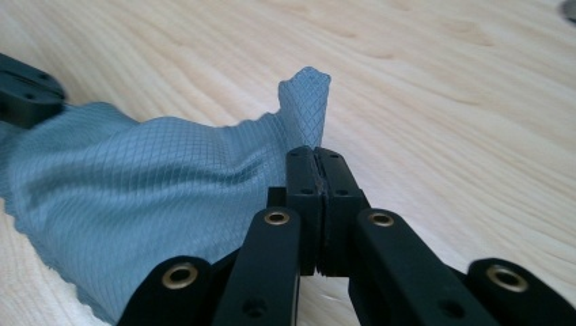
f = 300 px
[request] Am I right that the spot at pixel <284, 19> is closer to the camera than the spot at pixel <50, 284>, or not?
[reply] No
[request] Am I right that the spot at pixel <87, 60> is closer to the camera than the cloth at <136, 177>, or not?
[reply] No
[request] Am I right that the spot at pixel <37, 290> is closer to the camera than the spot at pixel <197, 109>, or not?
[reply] Yes
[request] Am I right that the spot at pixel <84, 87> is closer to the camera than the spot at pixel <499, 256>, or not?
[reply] No
